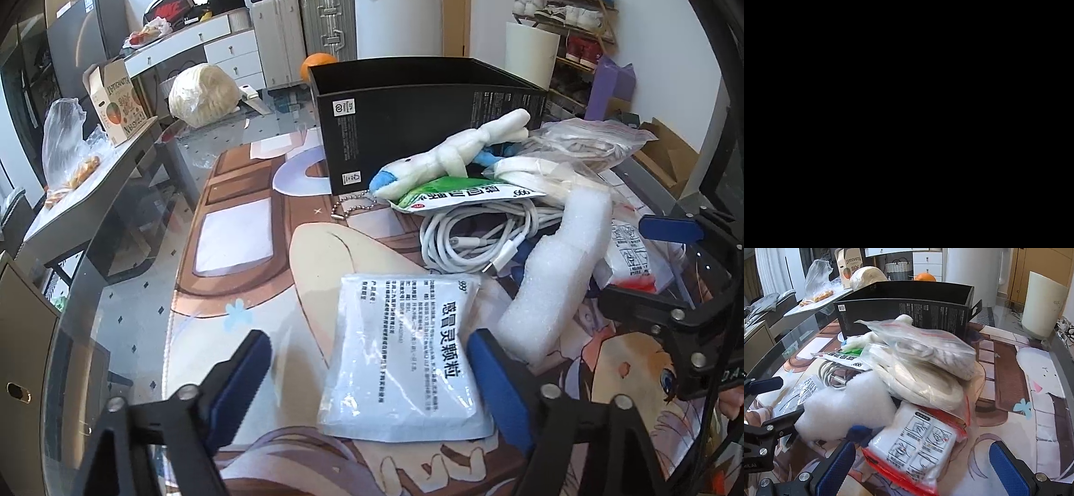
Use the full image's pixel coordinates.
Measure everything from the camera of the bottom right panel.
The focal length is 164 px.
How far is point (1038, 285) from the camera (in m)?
0.18
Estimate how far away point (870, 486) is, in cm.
10.7
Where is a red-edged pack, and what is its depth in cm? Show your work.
Pixel: (915, 449)
Opposite edges: (880, 430), (948, 462)
Size in pixels = sqrt((948 - 880)^2 + (462 - 430)^2) = 75 px
Physical size: about 5.1 cm
Distance = focal length * physical size / size in pixels = 164 * 5.1 / 75 = 11.2 cm
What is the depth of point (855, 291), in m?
0.20
